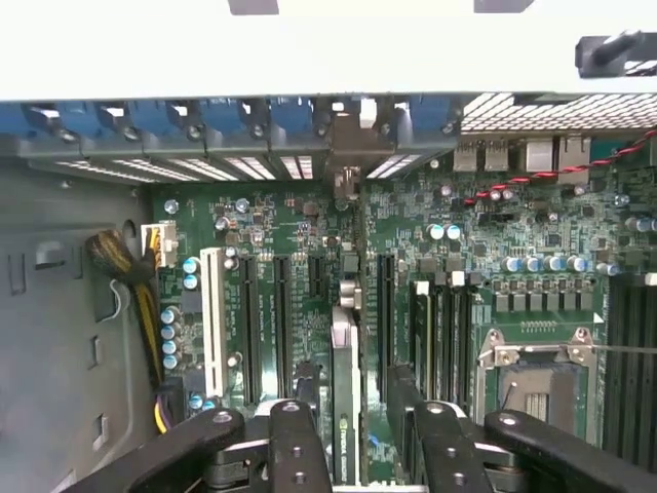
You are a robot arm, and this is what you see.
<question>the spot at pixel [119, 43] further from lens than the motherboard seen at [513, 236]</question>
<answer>No</answer>
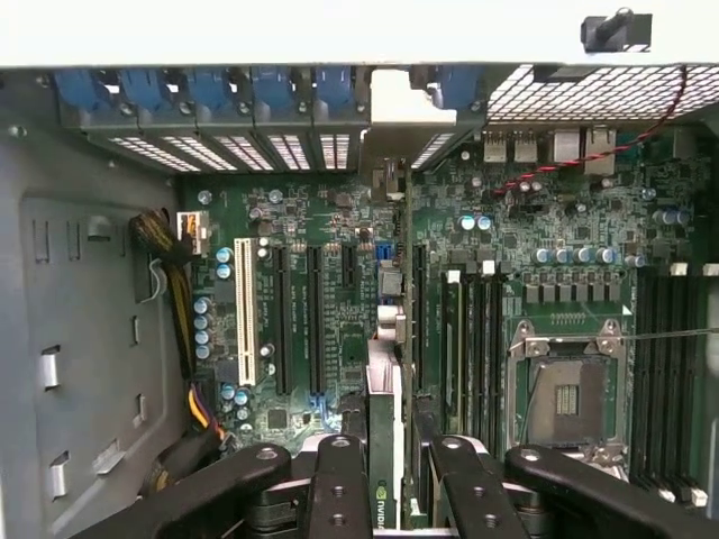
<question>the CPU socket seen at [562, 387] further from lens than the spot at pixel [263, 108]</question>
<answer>Yes</answer>
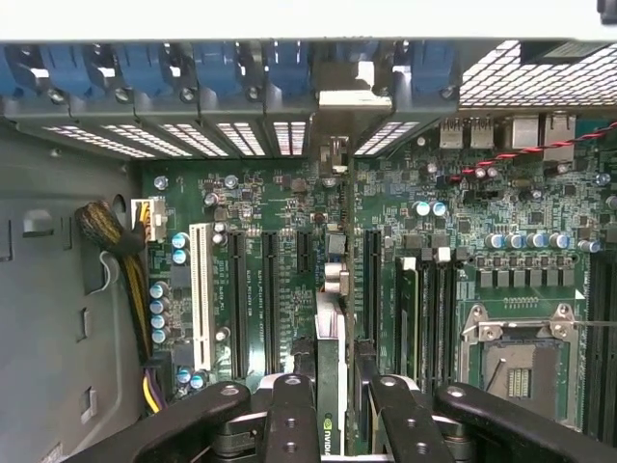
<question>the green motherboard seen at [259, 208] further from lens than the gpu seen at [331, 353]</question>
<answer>Yes</answer>
